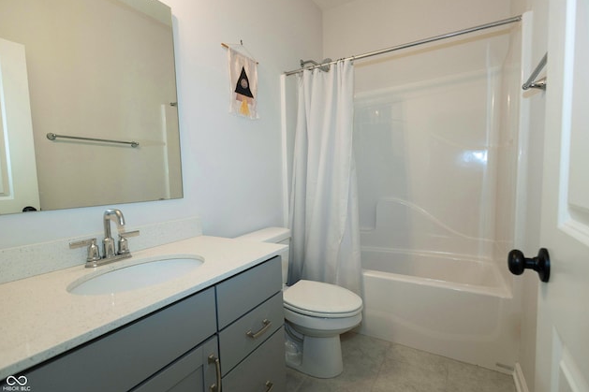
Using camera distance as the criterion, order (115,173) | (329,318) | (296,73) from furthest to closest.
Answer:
(296,73)
(329,318)
(115,173)

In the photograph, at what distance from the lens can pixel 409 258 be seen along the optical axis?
239 cm

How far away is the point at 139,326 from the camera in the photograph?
0.61 meters

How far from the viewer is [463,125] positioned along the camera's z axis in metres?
2.17

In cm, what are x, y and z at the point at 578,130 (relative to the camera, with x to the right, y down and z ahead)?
(44, -10, 40)

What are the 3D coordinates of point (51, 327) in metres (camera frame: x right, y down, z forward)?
(-0.49, 0.27, 0.54)

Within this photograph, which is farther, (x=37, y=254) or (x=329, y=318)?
(x=329, y=318)

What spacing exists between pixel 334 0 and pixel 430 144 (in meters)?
1.59

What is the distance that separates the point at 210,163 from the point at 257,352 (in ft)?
3.14

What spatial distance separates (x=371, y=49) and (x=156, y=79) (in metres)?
2.03

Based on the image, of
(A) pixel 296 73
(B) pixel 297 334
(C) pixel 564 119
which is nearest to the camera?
(C) pixel 564 119

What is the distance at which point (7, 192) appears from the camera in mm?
815

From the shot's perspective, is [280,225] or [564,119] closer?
[564,119]

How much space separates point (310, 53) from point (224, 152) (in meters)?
1.51

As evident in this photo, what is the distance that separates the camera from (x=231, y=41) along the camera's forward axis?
1.58 m

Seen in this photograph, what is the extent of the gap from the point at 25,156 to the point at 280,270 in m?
0.95

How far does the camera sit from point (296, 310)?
137 cm

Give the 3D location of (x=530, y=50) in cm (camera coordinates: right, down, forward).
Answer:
(119, -73, 132)

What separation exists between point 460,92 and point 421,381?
2121mm

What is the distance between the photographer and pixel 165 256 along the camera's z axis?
3.44ft

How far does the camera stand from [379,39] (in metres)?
2.41

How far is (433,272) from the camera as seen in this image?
2.28 metres

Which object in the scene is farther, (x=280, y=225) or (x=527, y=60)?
(x=280, y=225)
